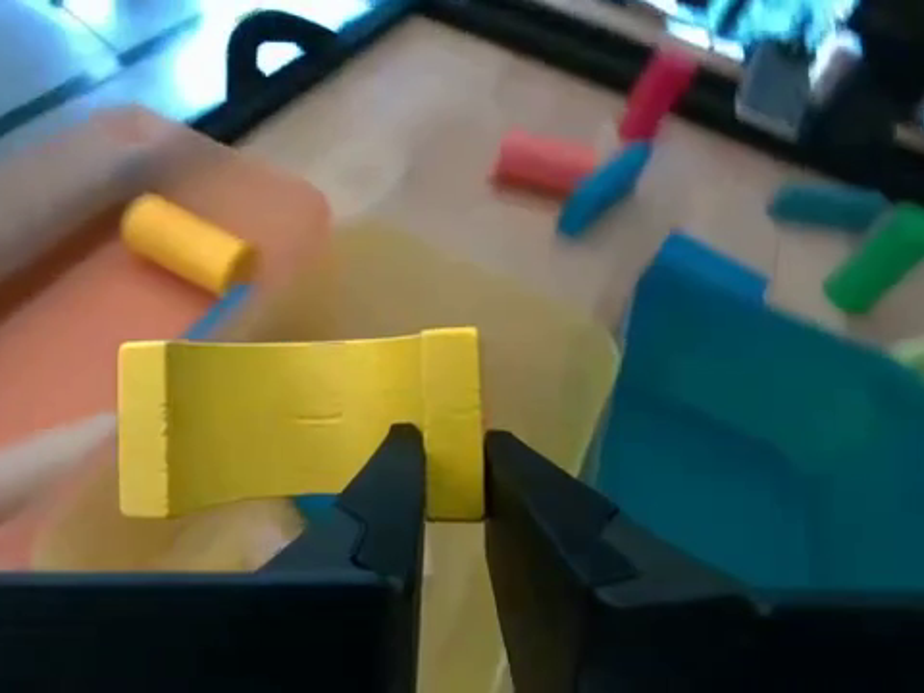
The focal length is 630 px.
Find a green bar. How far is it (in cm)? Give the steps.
Pixel: (909, 233)
Endpoints: (867, 241), (902, 276)
Size in pixels = √((902 - 867)² + (276 - 241)²) = 49 px
Real size ≈ 2.8 cm
Depth = focal length · real size / size in pixels = 630 · 2.8 / 49 = 36.0 cm
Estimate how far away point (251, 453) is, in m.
0.106
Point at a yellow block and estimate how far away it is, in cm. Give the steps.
Pixel: (251, 420)
Endpoints: (120, 423), (482, 423)
Size in pixels = 482 - 120 = 362 px
Real size ≈ 5.7 cm
Depth = focal length · real size / size in pixels = 630 · 5.7 / 362 = 9.9 cm
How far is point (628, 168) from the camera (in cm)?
39.4
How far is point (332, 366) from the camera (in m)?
0.110
